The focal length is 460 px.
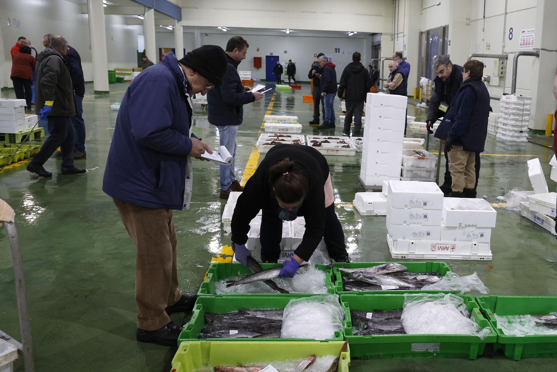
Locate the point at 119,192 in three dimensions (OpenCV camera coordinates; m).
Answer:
(-0.92, 0.04, 2.68)

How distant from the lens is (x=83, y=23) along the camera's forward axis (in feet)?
87.4

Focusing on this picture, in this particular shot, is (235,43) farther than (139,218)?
Yes

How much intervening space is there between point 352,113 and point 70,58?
6103 mm

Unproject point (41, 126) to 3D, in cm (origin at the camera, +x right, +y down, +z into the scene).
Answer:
(-511, -129, 991)

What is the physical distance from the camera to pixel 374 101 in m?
6.15

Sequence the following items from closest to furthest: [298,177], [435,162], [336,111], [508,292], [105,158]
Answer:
[298,177] → [508,292] → [435,162] → [105,158] → [336,111]

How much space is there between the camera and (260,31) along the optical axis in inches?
1341

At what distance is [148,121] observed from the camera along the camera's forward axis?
8.16ft

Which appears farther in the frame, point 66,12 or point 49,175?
point 66,12

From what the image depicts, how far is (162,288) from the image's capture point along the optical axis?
2963 millimetres

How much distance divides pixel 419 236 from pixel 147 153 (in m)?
2.82

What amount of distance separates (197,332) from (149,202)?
881 millimetres

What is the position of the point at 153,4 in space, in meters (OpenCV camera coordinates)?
(-6.21, -8.99, 22.77)

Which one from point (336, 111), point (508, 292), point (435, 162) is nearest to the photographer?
point (508, 292)

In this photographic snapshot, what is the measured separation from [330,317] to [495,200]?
4264 millimetres

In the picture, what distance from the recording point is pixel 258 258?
13.5ft

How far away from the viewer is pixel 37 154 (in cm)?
667

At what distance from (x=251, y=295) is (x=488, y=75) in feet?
45.5

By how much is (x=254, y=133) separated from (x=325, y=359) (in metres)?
9.15

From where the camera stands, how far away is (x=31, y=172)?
22.8ft

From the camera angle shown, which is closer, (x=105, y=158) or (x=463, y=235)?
(x=463, y=235)

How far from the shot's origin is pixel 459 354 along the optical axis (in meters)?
2.89
